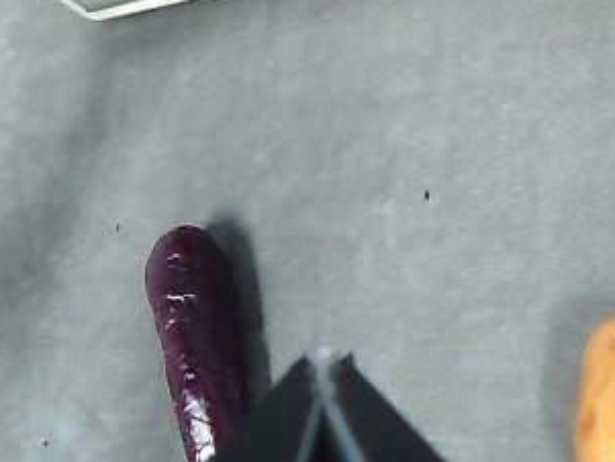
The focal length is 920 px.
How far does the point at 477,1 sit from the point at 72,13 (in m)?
0.333

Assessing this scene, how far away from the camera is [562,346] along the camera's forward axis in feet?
1.341

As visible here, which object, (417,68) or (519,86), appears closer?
(519,86)

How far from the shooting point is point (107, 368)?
0.556 meters

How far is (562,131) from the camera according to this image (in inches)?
17.28

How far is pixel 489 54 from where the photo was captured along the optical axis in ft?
1.559

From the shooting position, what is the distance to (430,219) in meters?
0.465

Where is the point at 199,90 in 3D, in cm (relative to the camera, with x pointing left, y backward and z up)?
(6.9, -58.6, 8.9)

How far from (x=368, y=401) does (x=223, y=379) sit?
37.3 cm

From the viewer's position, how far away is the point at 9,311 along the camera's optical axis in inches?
24.38

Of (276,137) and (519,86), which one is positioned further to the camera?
(276,137)

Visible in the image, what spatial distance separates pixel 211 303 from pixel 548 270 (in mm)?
180

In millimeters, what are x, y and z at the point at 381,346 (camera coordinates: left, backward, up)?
(-37, -459, -57)

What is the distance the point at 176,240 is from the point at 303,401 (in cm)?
41.0

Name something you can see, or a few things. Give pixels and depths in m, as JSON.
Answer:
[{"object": "table", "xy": [479, 182], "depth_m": 0.456}]

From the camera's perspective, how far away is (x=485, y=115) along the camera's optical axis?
46.6 cm

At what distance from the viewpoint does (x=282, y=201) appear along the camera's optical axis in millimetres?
522

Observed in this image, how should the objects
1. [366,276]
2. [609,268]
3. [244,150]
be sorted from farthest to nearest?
[244,150]
[366,276]
[609,268]
